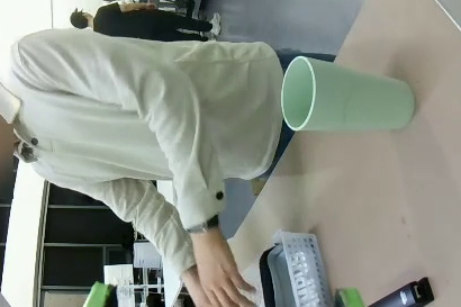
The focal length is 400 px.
The width across the cup near (326,96) works out to 0.071 m.
The cup near (326,96) sits 0.428 m from the camera.
